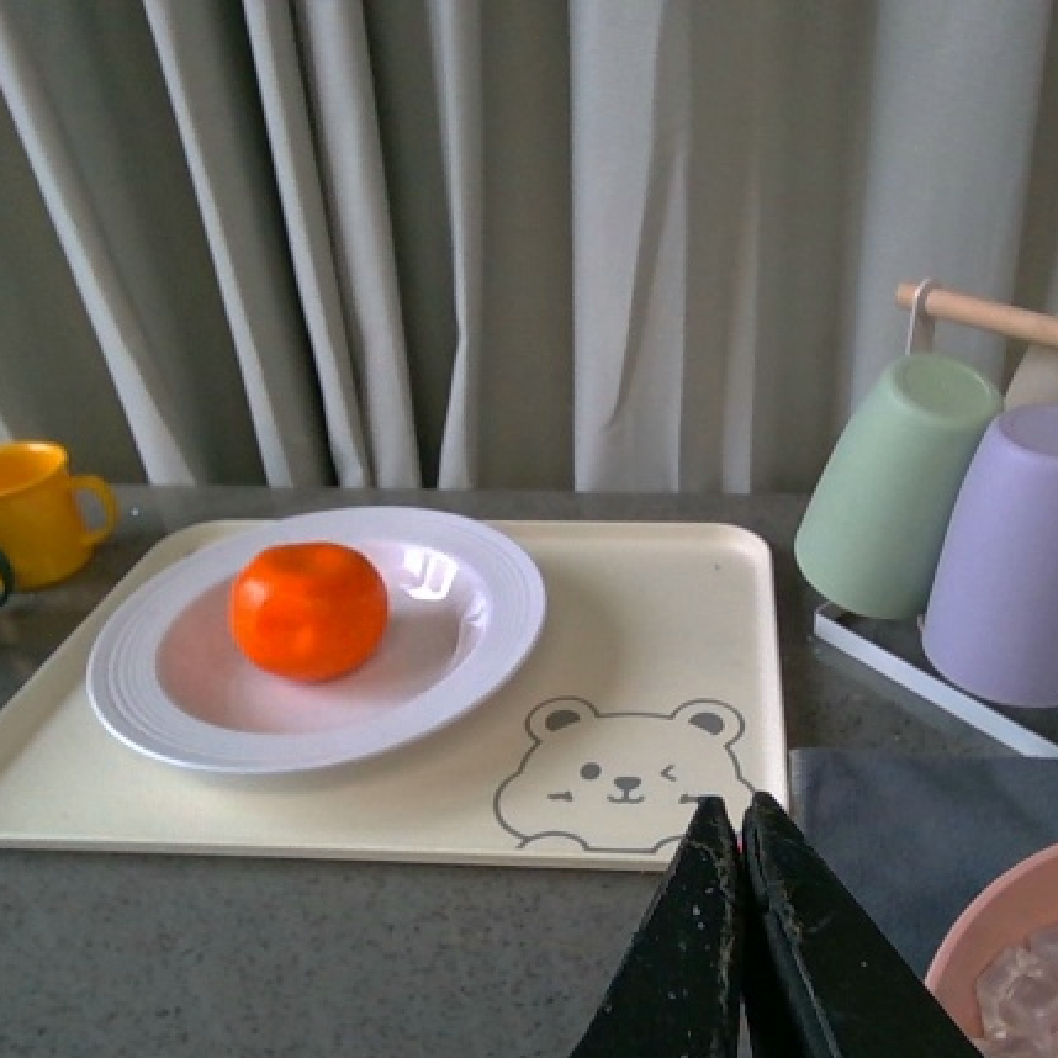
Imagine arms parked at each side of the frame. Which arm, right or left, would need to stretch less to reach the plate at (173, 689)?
left
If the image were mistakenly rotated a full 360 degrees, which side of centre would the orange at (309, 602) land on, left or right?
left
